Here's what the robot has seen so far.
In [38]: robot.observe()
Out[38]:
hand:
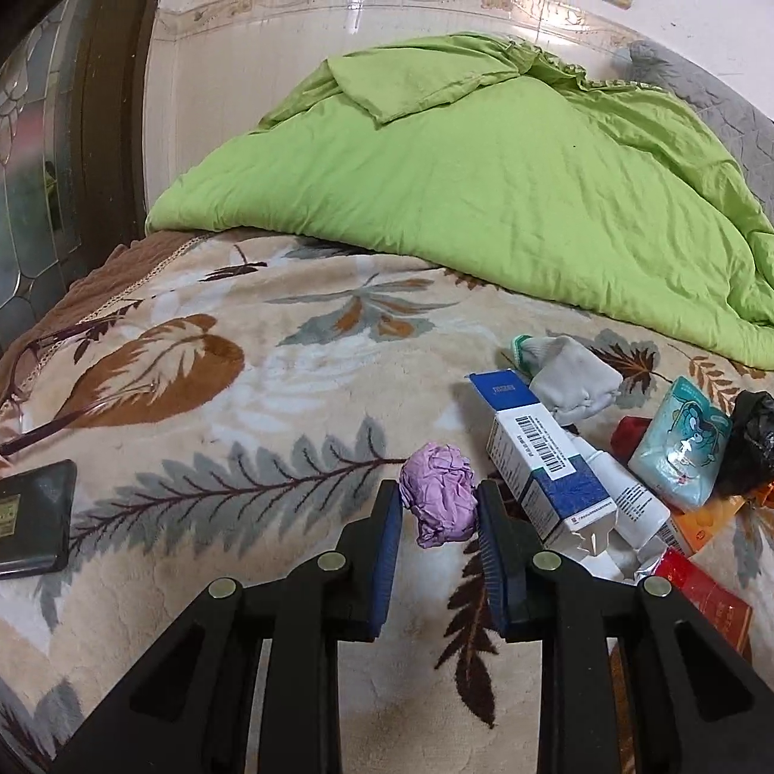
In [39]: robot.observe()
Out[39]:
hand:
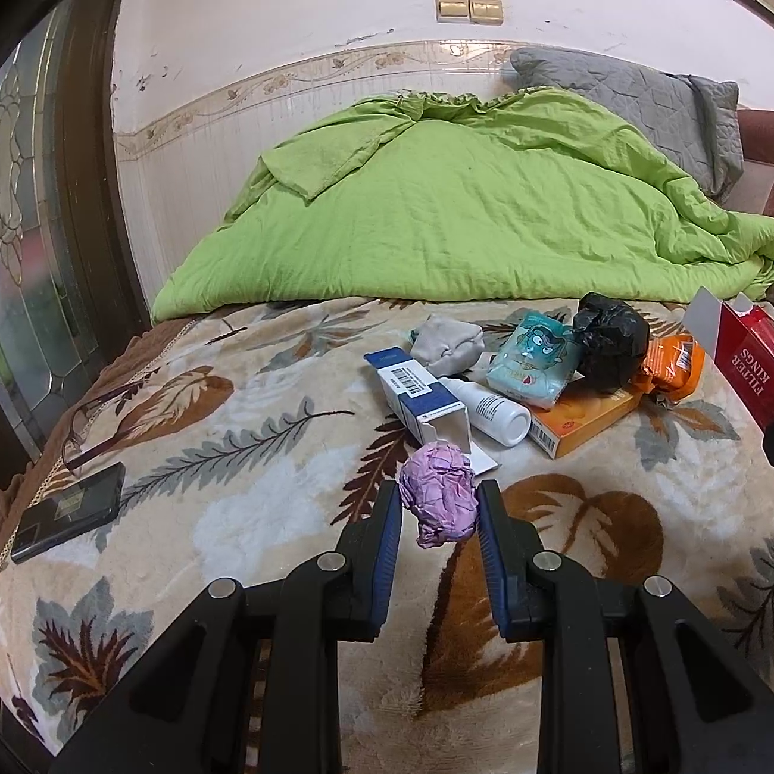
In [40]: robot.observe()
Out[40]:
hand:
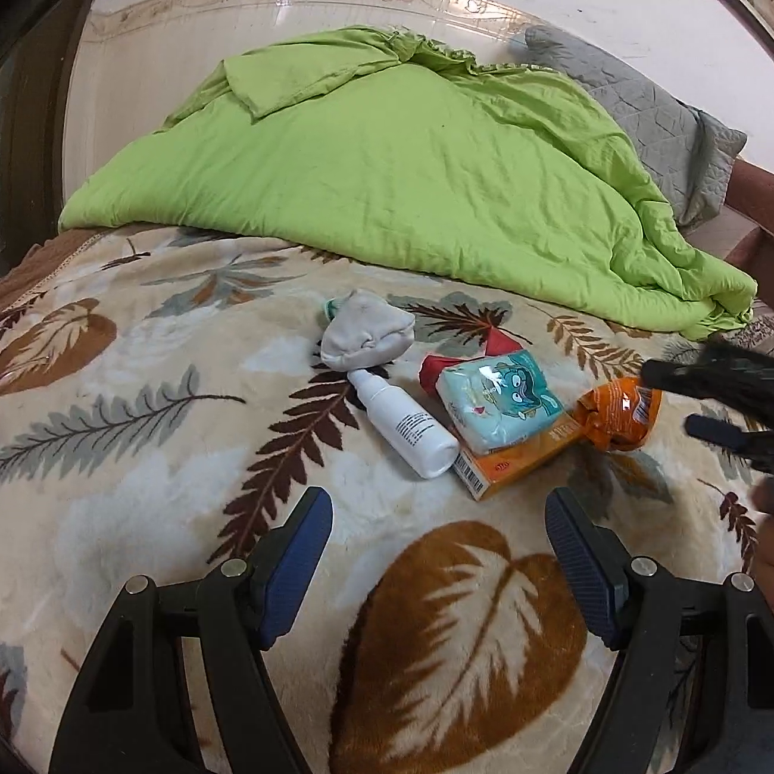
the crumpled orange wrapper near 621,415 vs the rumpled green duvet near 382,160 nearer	The crumpled orange wrapper
